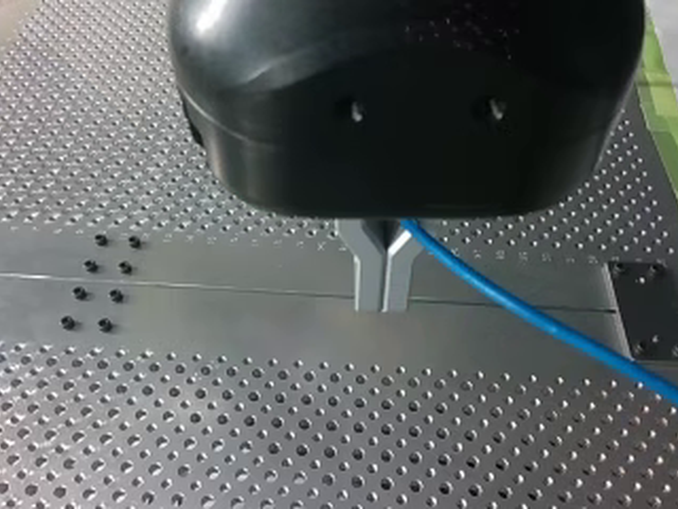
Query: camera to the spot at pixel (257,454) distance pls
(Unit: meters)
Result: 0.447 m
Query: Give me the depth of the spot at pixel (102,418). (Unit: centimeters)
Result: 46.3 cm
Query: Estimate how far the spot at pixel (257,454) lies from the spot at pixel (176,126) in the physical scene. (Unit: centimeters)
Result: 38.1 cm
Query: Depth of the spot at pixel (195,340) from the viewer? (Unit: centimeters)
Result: 50.8 cm
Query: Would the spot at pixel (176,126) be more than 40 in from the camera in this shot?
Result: no
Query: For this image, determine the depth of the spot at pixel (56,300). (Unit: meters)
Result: 0.532 m
